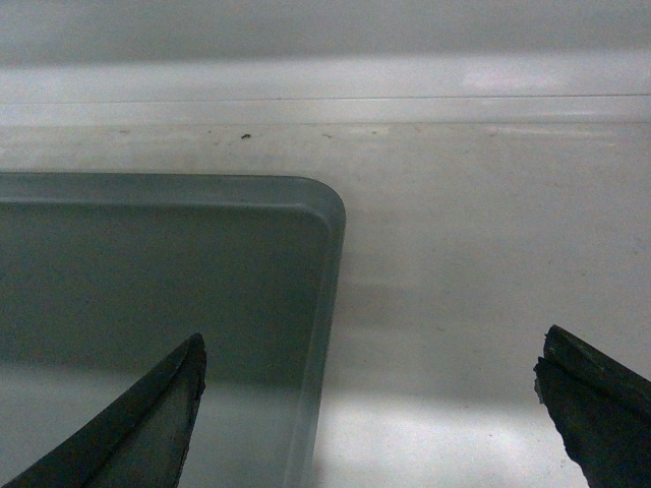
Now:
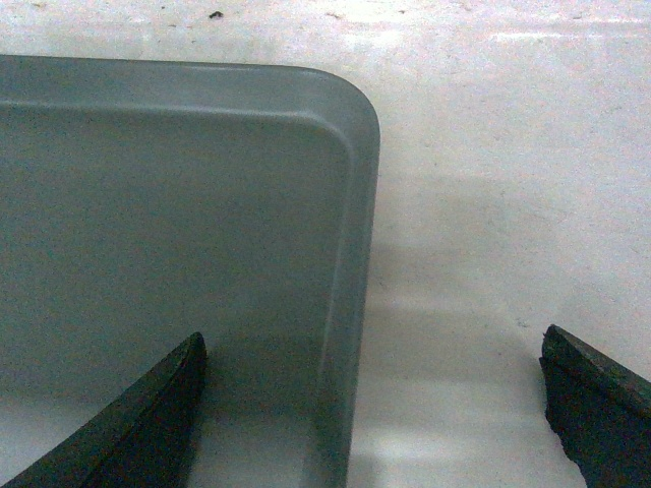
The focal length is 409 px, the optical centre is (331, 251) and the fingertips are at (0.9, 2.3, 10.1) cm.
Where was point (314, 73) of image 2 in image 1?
[304, 180]
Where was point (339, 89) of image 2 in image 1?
[321, 190]
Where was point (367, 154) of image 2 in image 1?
[339, 229]
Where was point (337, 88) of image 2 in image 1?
[320, 189]
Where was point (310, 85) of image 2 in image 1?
[302, 188]
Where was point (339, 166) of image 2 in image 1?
[321, 237]
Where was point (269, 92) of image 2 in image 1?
[273, 192]
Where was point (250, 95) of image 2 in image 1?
[261, 194]
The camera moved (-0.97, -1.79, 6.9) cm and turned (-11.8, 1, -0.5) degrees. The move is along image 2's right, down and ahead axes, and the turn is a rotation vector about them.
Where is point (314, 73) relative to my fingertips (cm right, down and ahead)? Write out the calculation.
Match in image 1: (304, 180)
Lens distortion: small, but there's too little parallax to triangulate reliably
Depth ≈ 14.4 cm
Right of the camera = (x - centre x) * depth / focal length = (314 - 331) * 14.4 / 409 = -0.6 cm
Down from the camera = (y - centre y) * depth / focal length = (73 - 251) * 14.4 / 409 = -6.3 cm
From the fingertips = (right, down, depth) - fingertips = (-0.6, -6.3, 14.4) - (0.9, 2.3, 10.1) = (-1.5, -8.6, 4.3) cm
Between the fingers? no
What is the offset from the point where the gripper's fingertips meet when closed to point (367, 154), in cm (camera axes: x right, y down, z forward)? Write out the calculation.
Match in image 1: (339, 229)
Lens distortion: small
Without the rotation = (339, 229) rotated by (11.8, -1, 0.5) degrees = (333, 142)
Shift in x = 333 - 367 = -34 px
Pixels from centre = 333 - 331 = 2 px
Depth = (focal length * move right - pixels from centre * move ahead) / shift = (409 * (-0.97) - 2 * 6.9) / (-34) = (-396.73 - 13.8) / (-34) = -410.53 / (-34) = 12.1 cm
Right of the camera = (x - centre x) * depth / focal length = (367 - 331) * 12.1 / 409 = 1.1 cm
Down from the camera = (y - centre y) * depth / focal length = (154 - 251) * 12.1 / 409 = -2.9 cm
From the fingertips = (right, down, depth) - fingertips = (1.1, -2.9, 12.1) - (0.9, 2.3, 10.1) = (0.2, -5.2, 2.0) cm
Between the fingers? no
